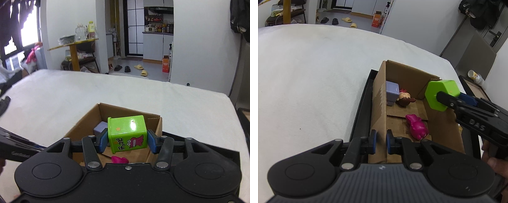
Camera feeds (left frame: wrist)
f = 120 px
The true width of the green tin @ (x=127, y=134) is 4.0 cm.
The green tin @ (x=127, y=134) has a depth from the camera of 11.7 cm.
